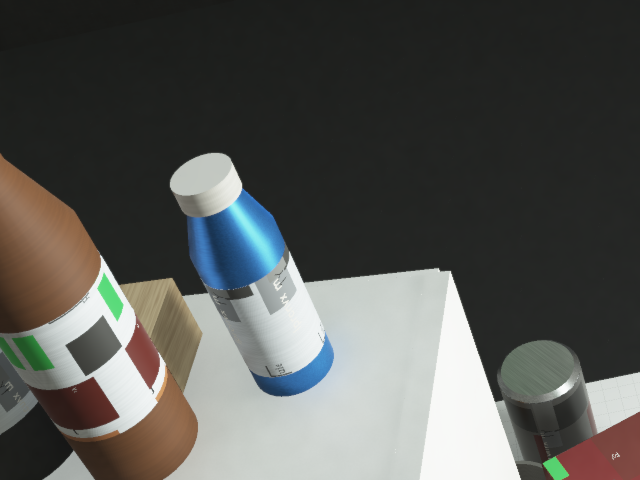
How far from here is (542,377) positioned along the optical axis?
876 mm

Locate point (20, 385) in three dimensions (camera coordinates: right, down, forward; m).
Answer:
(-0.148, 0.072, 0.552)

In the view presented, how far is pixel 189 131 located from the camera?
300.2cm

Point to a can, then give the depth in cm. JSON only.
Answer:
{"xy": [546, 399], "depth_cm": 86.3}

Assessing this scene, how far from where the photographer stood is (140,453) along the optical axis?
0.537m

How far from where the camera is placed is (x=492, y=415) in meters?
0.654

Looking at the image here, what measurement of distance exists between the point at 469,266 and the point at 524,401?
54.59 inches

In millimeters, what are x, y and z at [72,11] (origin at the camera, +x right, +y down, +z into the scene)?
(-808, -746, 3653)

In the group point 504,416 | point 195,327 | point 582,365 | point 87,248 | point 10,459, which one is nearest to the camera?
point 87,248

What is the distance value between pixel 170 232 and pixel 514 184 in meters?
0.828

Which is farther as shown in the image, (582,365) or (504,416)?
(582,365)

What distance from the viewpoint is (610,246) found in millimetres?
2160

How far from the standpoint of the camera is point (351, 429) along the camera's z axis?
53.6 cm

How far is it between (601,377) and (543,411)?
1.107m

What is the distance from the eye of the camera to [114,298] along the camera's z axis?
0.506 m

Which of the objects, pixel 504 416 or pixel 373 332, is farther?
pixel 504 416

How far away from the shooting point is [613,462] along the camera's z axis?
0.712 m

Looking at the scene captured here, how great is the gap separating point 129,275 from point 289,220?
1.297 ft
